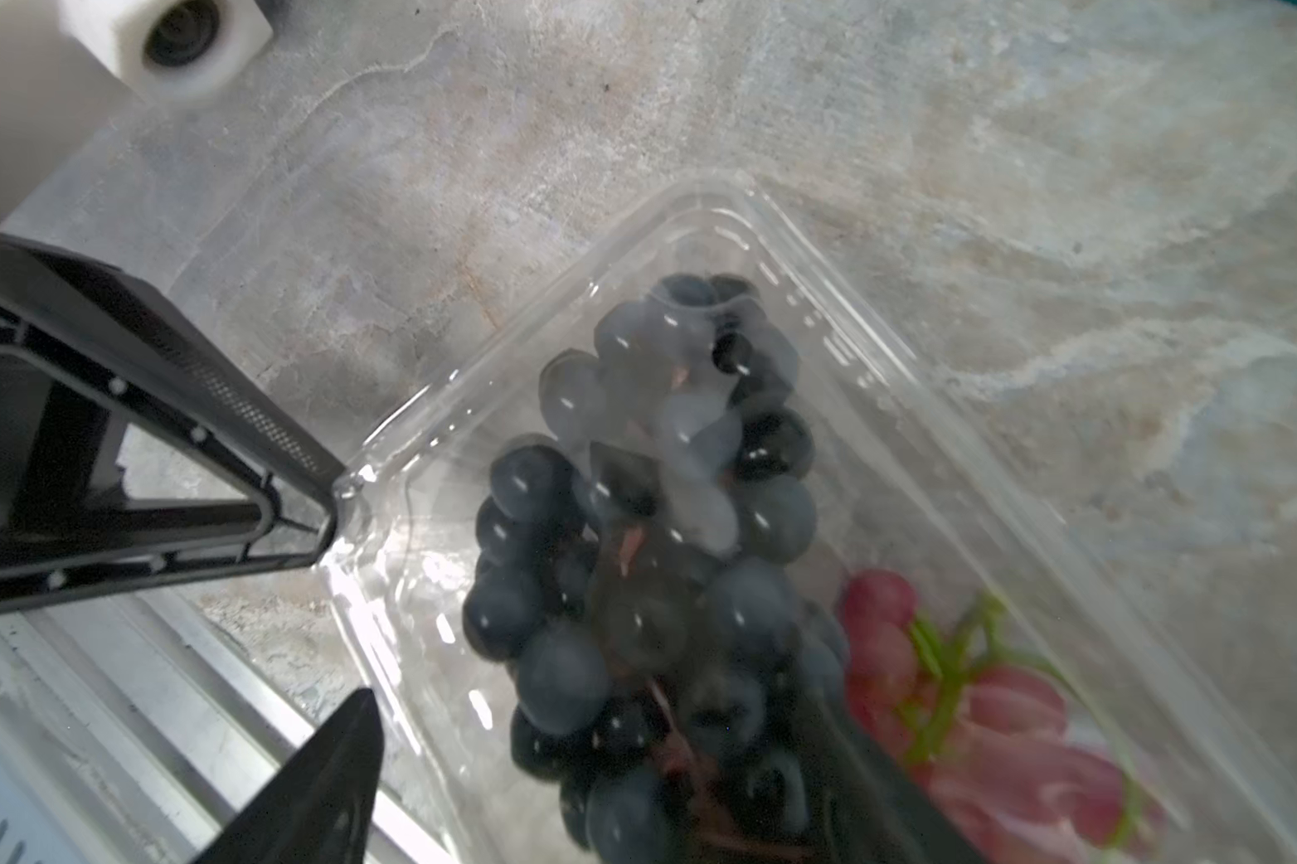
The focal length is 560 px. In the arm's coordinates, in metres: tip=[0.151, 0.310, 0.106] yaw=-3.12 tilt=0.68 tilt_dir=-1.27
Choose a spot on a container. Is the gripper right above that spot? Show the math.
Container: at (1231, 832)
Going straight down, the gripper lands at: (677, 619)
Error right in the picture: about 0.149 m
Error up in the picture: about -0.045 m
Picture right, in the arm's axes = (cos(yaw), sin(yaw)) = (cos(-3.12), sin(-3.12)) = (-1.000, -0.022)
Picture up, in the arm's axes = (-sin(yaw), cos(yaw)) = (0.022, -1.000)
Move = error right * picture right + error up * picture up = 0.149 * (-1.000, -0.022) + (-0.045) * (0.022, -1.000) = (-0.150, 0.042) m
New position = tip + move = (0.151, 0.310) + (-0.150, 0.042) = (0.001, 0.352) m
Length of the move = sqrt((-0.150)^2 + 0.042^2) = 0.156 m
Lined up (within 0.02 m)? 0.156 >= 0.02, so no
